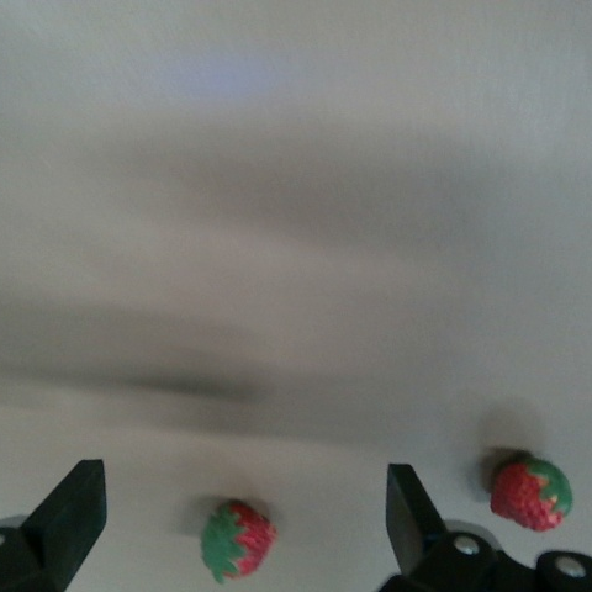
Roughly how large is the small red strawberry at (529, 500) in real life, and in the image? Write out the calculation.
Physical span: about 3.2 cm
Endpoints: (519, 523), (547, 461)
Apparent span = sqrt((547 - 519)^2 + (523 - 461)^2) = 68 px
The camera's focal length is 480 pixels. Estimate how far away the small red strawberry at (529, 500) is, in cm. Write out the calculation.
Distance from the camera = focal length * physical span / apparent span = 480 * 3.2 / 68 = 22.6 cm
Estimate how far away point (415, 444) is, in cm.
22.6
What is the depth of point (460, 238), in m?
0.184
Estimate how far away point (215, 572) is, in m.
0.218
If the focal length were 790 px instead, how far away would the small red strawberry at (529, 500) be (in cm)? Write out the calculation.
Distance from the camera = focal length * physical span / apparent span = 790 * 3.2 / 68 = 37.2 cm
